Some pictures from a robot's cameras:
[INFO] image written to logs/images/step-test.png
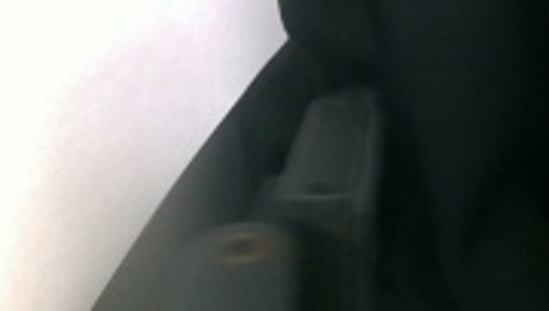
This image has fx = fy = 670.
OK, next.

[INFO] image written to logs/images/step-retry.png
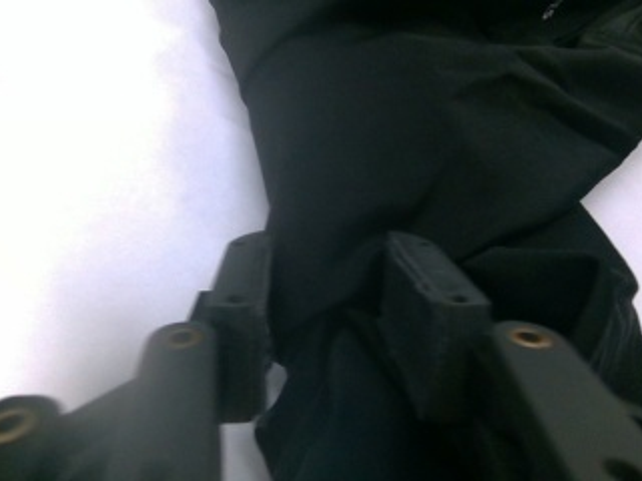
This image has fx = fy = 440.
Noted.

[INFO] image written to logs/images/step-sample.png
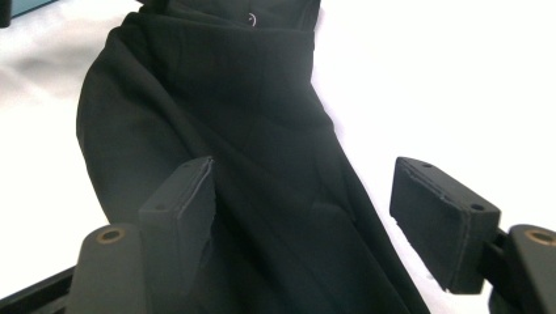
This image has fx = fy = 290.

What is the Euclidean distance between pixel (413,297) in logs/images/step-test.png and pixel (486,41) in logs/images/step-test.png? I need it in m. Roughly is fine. About 0.04 meters apart.
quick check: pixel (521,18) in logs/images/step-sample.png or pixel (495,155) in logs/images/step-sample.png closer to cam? Pixel (495,155) in logs/images/step-sample.png, it seems.
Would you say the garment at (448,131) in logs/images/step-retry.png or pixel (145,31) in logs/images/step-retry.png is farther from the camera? Pixel (145,31) in logs/images/step-retry.png is farther.
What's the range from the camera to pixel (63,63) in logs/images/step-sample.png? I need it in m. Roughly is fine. 0.25 meters or so.
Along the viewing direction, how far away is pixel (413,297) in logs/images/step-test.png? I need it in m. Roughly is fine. I'd estimate 0.09 meters.
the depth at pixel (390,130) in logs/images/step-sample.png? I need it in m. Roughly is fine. 0.19 meters, roughly.
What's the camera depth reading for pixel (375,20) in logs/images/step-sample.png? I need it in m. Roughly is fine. Somewhere near 0.26 meters.
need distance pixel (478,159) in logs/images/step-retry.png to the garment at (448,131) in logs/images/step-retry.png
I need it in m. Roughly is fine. Close to 0.01 meters.
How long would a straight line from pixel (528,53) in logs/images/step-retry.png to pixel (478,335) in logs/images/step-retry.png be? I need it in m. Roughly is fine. It comes to 0.12 meters.
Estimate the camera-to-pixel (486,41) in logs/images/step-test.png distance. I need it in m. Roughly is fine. Looks like 0.10 meters.
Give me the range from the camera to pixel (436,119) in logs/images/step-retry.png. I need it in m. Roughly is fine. The depth is 0.12 meters.
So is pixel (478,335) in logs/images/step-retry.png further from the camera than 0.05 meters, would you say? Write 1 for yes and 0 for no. 1
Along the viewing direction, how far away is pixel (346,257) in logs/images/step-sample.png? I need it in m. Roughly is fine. About 0.15 meters.
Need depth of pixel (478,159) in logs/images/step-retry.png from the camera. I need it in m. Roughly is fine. About 0.12 meters from the camera.
